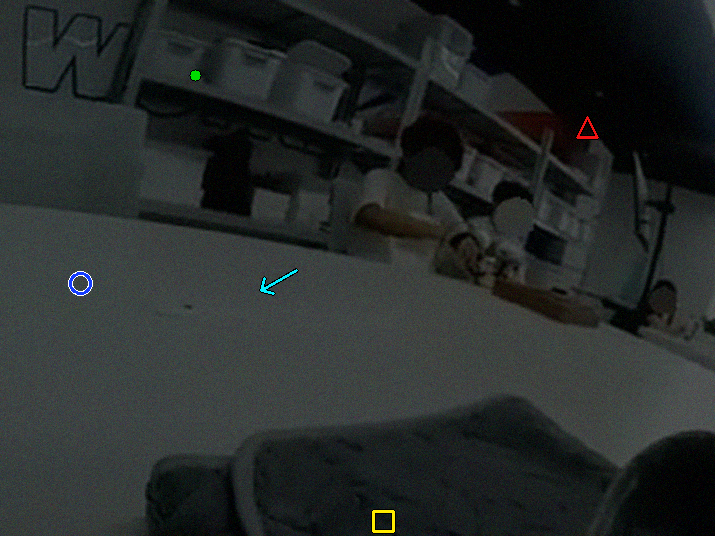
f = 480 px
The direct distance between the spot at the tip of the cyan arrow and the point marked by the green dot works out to 188 centimeters.
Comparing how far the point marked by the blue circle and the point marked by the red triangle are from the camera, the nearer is the point marked by the blue circle.
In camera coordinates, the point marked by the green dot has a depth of 206 centimeters.
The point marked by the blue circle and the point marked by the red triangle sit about 505 centimeters from each other.
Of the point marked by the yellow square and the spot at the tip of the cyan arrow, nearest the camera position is the point marked by the yellow square.
